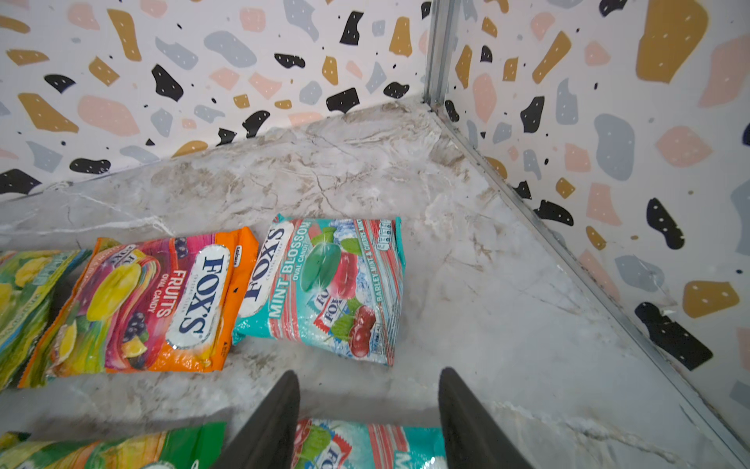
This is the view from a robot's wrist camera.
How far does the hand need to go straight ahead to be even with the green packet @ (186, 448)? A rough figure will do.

roughly 4 centimeters

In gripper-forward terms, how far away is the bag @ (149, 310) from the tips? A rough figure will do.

roughly 12 centimeters

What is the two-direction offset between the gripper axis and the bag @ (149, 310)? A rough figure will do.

left: 19 centimeters / down: 7 centimeters

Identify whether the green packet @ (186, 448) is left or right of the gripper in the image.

left

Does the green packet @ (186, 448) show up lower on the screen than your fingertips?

yes

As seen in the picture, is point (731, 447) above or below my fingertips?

below

